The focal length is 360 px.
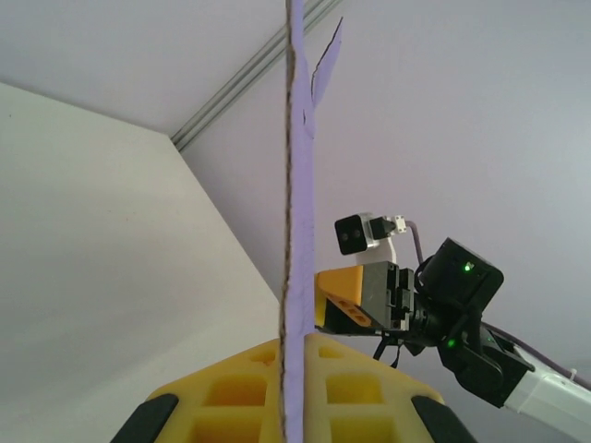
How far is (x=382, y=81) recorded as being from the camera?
0.73 m

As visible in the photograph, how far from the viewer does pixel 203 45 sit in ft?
2.24

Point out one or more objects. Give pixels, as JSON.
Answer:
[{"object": "sheet", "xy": [297, 185]}]

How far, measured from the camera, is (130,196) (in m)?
0.58

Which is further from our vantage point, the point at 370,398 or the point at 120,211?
the point at 120,211

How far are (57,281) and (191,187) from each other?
0.42 meters

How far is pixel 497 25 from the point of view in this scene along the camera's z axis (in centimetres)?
65.3

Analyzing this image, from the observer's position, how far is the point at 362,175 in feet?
2.50

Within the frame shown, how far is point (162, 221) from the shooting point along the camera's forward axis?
604mm

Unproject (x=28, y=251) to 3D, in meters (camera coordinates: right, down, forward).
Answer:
(-0.275, 0.031, 0.373)

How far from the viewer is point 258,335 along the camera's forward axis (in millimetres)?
622

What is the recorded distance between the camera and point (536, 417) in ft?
1.15

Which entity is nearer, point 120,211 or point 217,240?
point 120,211

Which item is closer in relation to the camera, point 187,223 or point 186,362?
point 186,362

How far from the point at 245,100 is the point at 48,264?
0.59 metres

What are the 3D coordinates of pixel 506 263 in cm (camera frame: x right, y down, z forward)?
(41.1, 8.0, 68.8)

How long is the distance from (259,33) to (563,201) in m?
0.67

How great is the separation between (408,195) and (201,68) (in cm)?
49.3
